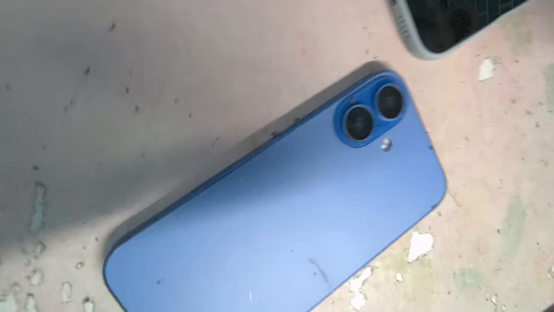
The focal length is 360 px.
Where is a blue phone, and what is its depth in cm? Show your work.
Pixel: (224, 270)
Edge pixels: (239, 162), (333, 290)
Span in the image = sqrt((333 - 239)**2 + (290 - 162)**2) = 159 px
Physical span ~ 7.2 cm
Depth = focal length * physical span / span in the image = 360 * 7.2 / 159 = 16.3 cm
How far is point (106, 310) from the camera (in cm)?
14.3
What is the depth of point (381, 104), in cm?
16.5
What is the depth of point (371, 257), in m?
0.174
